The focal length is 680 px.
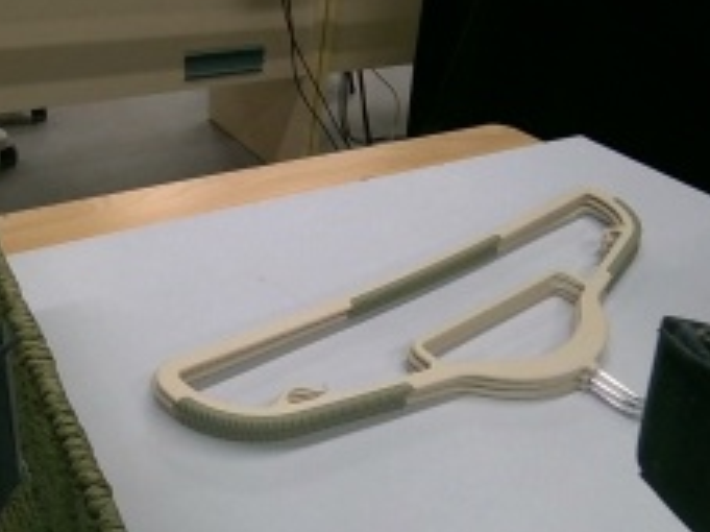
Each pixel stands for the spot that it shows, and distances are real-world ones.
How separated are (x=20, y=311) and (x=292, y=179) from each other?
0.44m

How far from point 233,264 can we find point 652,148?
38.51 inches

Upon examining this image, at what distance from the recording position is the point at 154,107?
2293mm

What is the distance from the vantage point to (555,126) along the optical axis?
4.604 feet

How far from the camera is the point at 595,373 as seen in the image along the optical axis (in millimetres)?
416

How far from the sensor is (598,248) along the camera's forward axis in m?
0.55

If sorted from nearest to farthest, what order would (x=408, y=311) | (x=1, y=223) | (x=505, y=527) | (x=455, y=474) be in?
(x=505, y=527) < (x=455, y=474) < (x=408, y=311) < (x=1, y=223)

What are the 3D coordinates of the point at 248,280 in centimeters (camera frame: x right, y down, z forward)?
(-7.2, 0.9, 44.7)

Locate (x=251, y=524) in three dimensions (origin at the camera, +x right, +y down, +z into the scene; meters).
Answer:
(-0.045, 0.113, 0.287)

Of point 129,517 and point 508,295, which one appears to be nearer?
point 129,517

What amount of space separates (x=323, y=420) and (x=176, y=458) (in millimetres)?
76

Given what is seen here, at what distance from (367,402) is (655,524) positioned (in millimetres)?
142

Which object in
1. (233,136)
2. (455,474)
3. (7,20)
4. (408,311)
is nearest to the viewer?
(455,474)

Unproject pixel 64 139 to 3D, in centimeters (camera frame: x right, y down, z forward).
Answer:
(-88.9, -39.0, 199.6)

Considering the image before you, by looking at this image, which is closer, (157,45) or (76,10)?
(76,10)

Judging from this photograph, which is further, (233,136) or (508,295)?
(233,136)

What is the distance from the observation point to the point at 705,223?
61.5 centimetres

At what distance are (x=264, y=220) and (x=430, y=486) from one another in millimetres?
258

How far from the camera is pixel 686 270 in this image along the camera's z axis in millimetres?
542

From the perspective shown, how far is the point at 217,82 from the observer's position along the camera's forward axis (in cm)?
162.6

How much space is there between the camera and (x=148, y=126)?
215.2cm

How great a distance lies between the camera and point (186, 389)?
33.4cm

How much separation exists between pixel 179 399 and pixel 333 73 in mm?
1571
